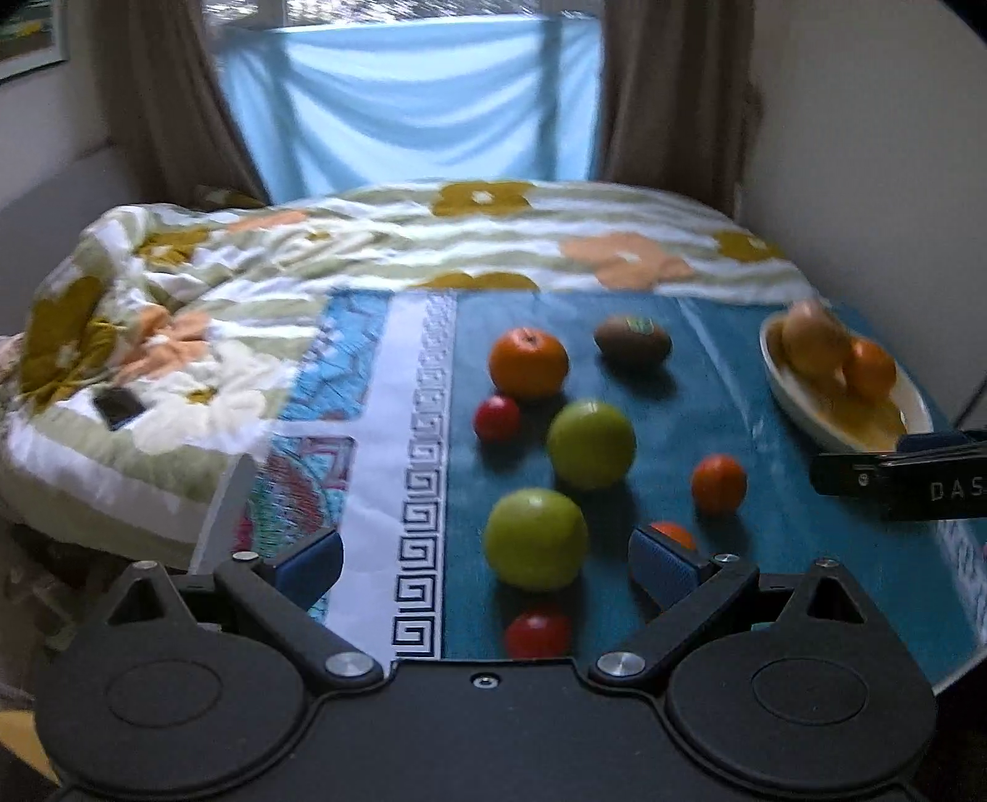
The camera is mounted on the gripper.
<question>In a y-up frame laid over the photo, is the y component of the offset vector from the green fruit at pixel (536, 535) toward the kiwi negative or positive?</question>
<answer>positive</answer>
<question>Which side of the photo, top or bottom, should a crop start from so that the kiwi disappears before the green fruit at pixel (536, 535)?</question>
<answer>top</answer>
<question>A rope from the camera is just long enough to reach the red tomato at pixel (540, 633). Would it reach the kiwi too?</question>
<answer>no</answer>
